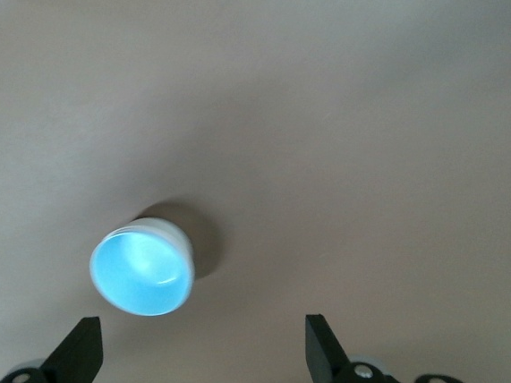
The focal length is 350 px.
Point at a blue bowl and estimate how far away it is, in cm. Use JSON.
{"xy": [142, 273], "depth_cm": 42.1}
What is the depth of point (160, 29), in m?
0.346
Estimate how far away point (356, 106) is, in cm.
35.1
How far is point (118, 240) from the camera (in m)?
0.403
